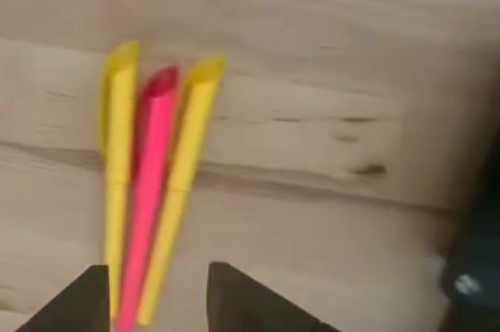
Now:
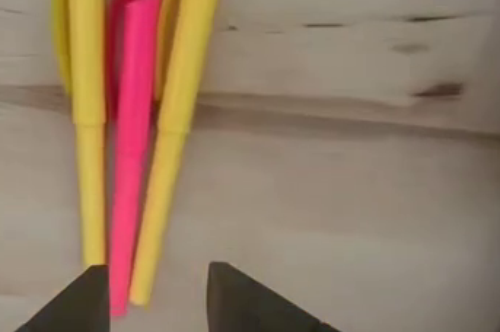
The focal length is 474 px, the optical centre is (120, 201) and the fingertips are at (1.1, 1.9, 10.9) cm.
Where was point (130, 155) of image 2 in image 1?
[145, 205]
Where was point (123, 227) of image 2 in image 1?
[135, 262]
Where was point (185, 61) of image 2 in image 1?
[190, 140]
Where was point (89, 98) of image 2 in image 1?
[119, 162]
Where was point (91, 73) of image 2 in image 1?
[122, 145]
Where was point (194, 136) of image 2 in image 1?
[194, 193]
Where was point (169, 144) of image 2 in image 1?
[175, 199]
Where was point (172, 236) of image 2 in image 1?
[174, 270]
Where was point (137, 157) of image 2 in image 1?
[151, 208]
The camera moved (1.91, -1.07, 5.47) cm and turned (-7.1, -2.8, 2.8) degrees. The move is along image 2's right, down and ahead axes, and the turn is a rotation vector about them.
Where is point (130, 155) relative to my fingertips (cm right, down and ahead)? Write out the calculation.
Same point in image 1: (145, 205)
Lens distortion: small
Corrected for the turn = (145, 205) rotated by (7.1, 2.8, -2.8) degrees = (167, 144)
Disparity in x = 167 − 130 = 37 px
Pixels from centre = 167 − 120 = 47 px
Depth = (focal length × move right − pixels from centre × move ahead) / disparity = (474 × 1.91 − 47 × 5.47) / 37 = (905.34 − 257.09) / 37 = 648.25 / 37 = 17.5 cm
Right of the camera = (x − centre x) × depth / focal length = (130 − 120) × 17.5 / 474 = 0.4 cm
Down from the camera = (y − centre y) × depth / focal length = (155 − 201) × 17.5 / 474 = -1.7 cm
From the fingertips = (right, down, depth) − fingertips = (0.4, -1.7, 17.5) − (1.1, 1.9, 10.9) = (-0.7, -3.6, 6.6) cm
Would closing now pinch that exact spot? no
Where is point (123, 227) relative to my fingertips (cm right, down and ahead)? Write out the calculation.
Same point in image 1: (135, 262)
Lens distortion: small
Corrected for the turn = (135, 262) rotated by (7.1, 2.8, -2.8) degrees = (160, 202)
Disparity in x = 160 − 123 = 37 px
Pixels from centre = 160 − 120 = 40 px
Depth = (focal length × move right − pixels from centre × move ahead) / disparity = (474 × 1.91 − 40 × 5.47) / 37 = (905.34 − 218.8) / 37 = 686.54 / 37 = 18.6 cm
Right of the camera = (x − centre x) × depth / focal length = (123 − 120) × 18.6 / 474 = 0.1 cm
Down from the camera = (y − centre y) × depth / focal length = (227 − 201) × 18.6 / 474 = 1.0 cm
From the fingertips = (right, down, depth) − fingertips = (0.1, 1.0, 18.6) − (1.1, 1.9, 10.9) = (-1.0, -0.9, 7.7) cm
Would closing now pinch that exact spot? no
